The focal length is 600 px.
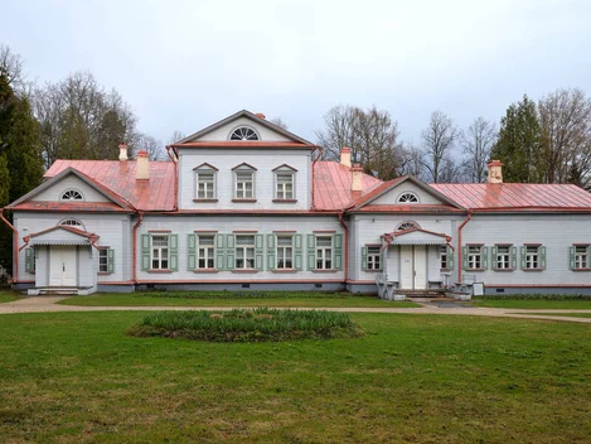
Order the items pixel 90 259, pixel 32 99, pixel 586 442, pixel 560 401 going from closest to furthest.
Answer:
pixel 586 442 → pixel 560 401 → pixel 90 259 → pixel 32 99

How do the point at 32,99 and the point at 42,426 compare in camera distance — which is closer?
the point at 42,426

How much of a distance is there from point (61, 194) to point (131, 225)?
3.51 metres

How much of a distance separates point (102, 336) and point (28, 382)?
4.14 metres

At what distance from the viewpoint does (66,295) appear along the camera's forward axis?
2617 centimetres

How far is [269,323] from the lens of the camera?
42.1ft

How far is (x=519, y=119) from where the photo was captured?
4516cm

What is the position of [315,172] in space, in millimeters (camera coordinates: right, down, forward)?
(1150, -2840, 34013)

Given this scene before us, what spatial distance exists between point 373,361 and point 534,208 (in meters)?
22.5

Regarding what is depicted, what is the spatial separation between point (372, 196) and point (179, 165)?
375 inches

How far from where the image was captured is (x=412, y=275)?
28367 mm

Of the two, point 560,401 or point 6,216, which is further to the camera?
point 6,216

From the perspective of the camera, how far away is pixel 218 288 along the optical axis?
29.0 meters

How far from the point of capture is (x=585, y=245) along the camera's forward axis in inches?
1198

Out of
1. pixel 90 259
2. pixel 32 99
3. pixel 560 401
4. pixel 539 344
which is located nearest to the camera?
pixel 560 401

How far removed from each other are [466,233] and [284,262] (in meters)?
9.28

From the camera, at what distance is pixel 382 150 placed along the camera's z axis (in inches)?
2045

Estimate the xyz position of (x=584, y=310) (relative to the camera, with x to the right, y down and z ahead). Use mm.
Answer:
(10307, 3174, 21381)

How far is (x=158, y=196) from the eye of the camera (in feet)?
99.1

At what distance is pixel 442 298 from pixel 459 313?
6751mm

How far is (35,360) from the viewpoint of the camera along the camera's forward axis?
10247 millimetres

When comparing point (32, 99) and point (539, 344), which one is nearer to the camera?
point (539, 344)

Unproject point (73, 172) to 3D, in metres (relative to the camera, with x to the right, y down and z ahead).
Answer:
(-10.31, -2.31, 27.61)
